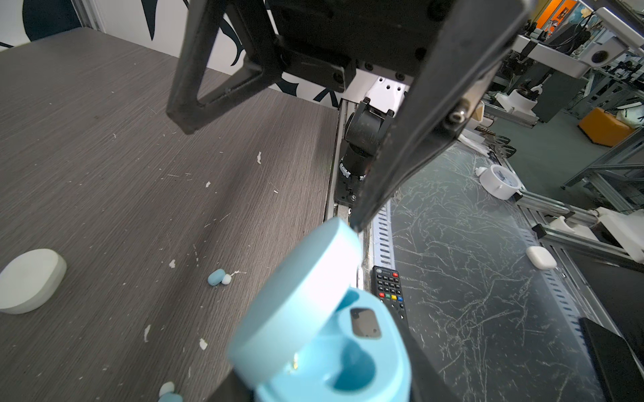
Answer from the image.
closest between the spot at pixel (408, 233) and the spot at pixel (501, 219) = spot at pixel (408, 233)
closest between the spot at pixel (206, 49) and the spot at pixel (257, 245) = spot at pixel (206, 49)
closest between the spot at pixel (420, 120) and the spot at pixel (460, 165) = spot at pixel (420, 120)
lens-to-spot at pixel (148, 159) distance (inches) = 15.3
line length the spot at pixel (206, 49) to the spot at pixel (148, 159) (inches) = 14.9
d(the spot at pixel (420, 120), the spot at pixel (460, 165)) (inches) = 26.6
